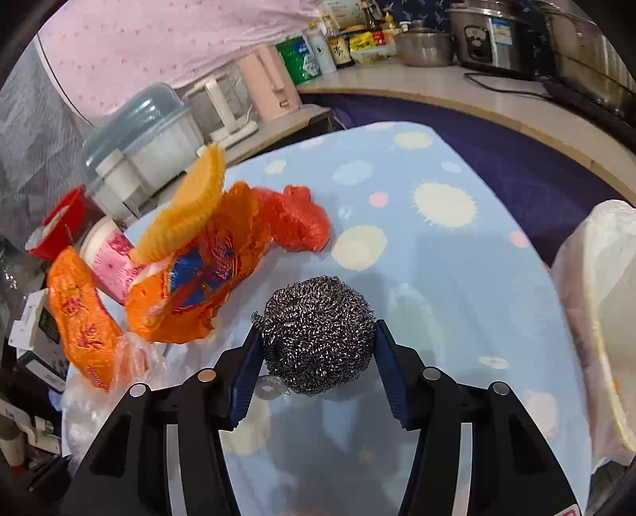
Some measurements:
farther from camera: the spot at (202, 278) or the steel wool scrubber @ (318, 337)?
My answer is the spot at (202, 278).
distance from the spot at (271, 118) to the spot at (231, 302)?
It comes to 65.3 centimetres.
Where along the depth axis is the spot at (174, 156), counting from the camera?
Roughly 54.5 centimetres from the viewpoint.
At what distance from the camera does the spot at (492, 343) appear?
Roughly 12.4 centimetres from the viewpoint.
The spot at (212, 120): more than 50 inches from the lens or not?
No
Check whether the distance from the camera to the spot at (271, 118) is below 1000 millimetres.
Yes
